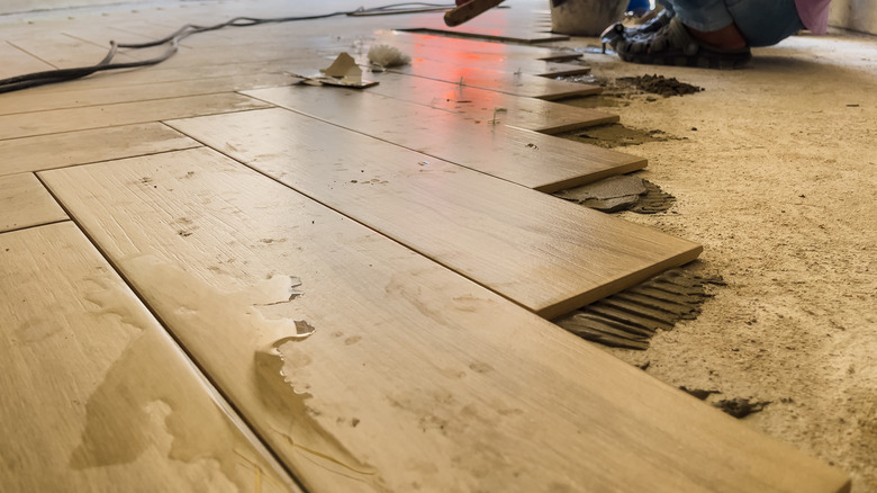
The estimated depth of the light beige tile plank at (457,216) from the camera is 0.91 m.
